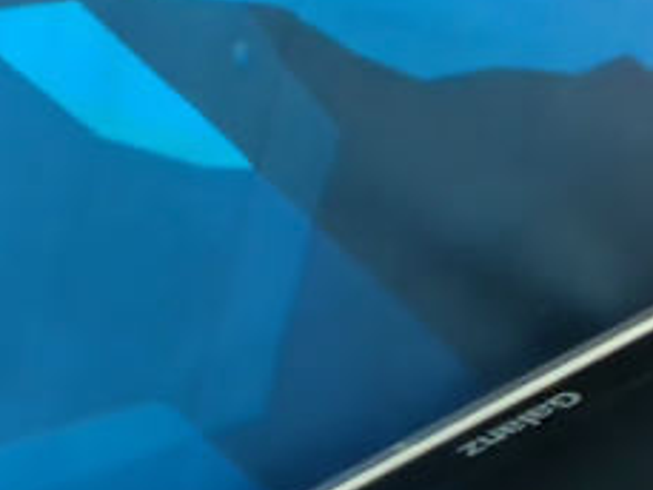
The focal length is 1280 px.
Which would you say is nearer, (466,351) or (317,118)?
(317,118)

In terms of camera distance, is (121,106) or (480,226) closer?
(121,106)

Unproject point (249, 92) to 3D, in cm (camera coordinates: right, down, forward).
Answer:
(-2.6, -5.0, 42.8)

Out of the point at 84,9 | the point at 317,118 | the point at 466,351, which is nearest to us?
the point at 84,9

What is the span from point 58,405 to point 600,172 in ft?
0.729

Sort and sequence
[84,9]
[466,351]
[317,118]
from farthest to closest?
[466,351] > [317,118] > [84,9]

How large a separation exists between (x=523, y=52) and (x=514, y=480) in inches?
6.34

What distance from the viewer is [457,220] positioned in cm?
47.0

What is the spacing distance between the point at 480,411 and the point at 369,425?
0.146 feet

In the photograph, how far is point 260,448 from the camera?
17.44 inches

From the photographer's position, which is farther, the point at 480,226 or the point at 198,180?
the point at 480,226

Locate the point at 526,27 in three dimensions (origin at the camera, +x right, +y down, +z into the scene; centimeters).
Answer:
(7.1, -7.8, 47.4)

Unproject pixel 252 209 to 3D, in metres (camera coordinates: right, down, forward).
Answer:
(-0.025, -0.012, 0.433)

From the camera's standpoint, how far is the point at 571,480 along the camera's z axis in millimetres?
389

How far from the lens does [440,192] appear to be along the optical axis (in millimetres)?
466

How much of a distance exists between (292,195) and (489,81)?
8.6 cm

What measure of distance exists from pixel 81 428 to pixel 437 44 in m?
0.182

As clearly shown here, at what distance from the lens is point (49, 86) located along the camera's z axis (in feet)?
1.304

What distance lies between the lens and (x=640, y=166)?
0.504m

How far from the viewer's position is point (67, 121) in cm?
40.1

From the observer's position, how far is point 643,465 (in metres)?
0.386

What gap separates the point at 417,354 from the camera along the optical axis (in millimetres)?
468

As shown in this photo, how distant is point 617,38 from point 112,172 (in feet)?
0.659
